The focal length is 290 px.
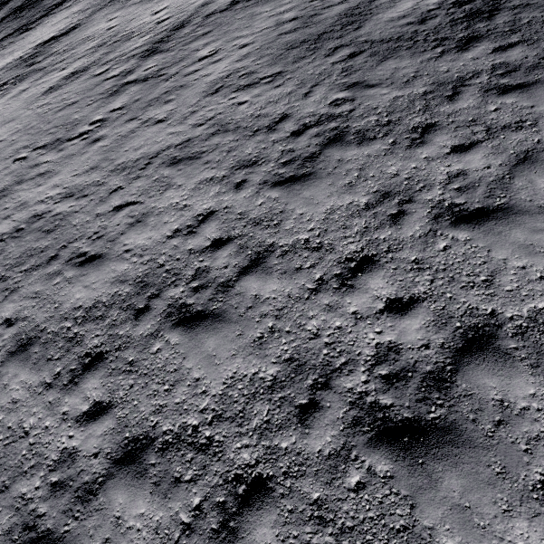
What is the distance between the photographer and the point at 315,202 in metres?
6.76

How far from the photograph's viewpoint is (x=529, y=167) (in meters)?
5.70

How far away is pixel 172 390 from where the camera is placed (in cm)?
525

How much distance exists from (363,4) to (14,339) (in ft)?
54.1

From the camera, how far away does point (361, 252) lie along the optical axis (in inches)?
225

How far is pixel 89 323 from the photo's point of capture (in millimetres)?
6608

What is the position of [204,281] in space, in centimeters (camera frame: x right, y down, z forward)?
(-151, 20, 641)

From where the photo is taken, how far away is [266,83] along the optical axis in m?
10.4

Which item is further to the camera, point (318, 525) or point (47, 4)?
point (47, 4)

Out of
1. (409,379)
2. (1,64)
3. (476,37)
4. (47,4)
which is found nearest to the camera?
(409,379)

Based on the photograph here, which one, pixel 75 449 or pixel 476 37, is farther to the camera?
pixel 476 37

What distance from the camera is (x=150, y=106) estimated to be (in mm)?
12436

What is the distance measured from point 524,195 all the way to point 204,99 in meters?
10.8

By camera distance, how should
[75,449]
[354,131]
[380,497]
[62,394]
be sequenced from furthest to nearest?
[354,131], [62,394], [75,449], [380,497]

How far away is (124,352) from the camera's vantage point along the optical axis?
5954 mm

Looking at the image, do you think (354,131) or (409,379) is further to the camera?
(354,131)

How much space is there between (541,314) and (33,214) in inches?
543

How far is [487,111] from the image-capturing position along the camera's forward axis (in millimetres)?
6762

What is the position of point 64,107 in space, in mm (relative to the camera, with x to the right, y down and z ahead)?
(-11525, -9156, 15982)

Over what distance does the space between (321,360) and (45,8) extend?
64860mm

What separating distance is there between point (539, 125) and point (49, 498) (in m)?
11.7

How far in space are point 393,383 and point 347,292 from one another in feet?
5.50

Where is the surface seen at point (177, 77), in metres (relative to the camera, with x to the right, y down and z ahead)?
(-4.34, -8.96, 13.28)
